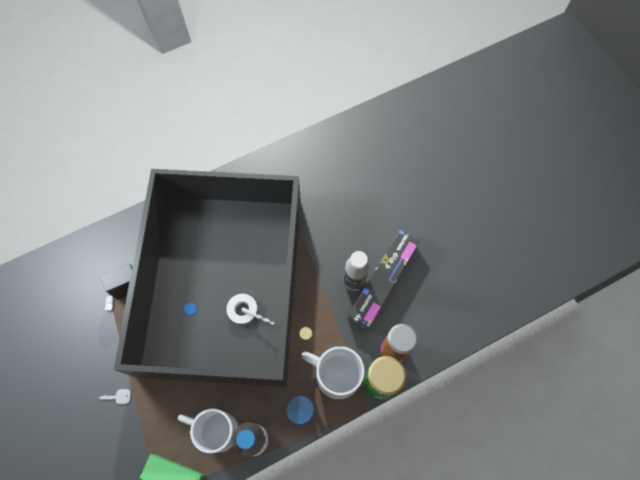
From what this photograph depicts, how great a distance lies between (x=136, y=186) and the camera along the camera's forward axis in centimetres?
216.7

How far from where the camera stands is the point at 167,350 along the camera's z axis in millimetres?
1109

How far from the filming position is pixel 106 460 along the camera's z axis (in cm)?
104.2

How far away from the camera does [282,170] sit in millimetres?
1254

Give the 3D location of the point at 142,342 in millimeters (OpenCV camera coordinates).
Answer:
(-351, 203, 1097)

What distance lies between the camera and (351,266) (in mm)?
1047

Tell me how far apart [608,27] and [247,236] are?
3.254 ft

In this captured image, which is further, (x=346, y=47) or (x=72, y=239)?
(x=346, y=47)

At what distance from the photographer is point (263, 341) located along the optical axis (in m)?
1.115

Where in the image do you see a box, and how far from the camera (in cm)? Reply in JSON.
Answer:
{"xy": [117, 281], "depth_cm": 109.1}

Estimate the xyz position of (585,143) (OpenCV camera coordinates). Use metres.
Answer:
(0.611, -0.222, 1.277)

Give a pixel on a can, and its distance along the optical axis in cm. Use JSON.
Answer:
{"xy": [384, 378], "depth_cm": 97.5}

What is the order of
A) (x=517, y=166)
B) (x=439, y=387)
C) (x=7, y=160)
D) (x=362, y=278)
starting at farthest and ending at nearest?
(x=7, y=160), (x=439, y=387), (x=517, y=166), (x=362, y=278)

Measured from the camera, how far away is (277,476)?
1.803 meters

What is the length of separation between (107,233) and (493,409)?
54.16 inches

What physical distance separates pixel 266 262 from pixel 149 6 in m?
1.459

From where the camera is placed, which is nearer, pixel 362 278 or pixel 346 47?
pixel 362 278

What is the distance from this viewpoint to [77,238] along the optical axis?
1198 mm

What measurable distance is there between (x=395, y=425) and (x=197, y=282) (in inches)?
39.96
